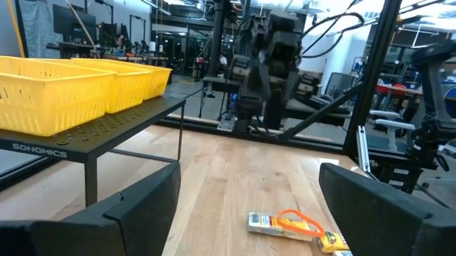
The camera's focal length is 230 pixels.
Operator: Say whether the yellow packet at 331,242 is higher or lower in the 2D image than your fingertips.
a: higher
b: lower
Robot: b
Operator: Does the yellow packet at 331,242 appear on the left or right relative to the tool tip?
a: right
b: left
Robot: a
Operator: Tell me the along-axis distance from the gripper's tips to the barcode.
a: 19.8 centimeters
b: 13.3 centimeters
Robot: a
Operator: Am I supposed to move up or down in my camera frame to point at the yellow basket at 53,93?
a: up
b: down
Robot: a
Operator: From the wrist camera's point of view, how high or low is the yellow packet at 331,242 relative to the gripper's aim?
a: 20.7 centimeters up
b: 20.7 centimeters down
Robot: b
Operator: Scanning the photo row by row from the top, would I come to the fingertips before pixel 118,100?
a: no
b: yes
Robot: a
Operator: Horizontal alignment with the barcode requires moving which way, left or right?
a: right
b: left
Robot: a
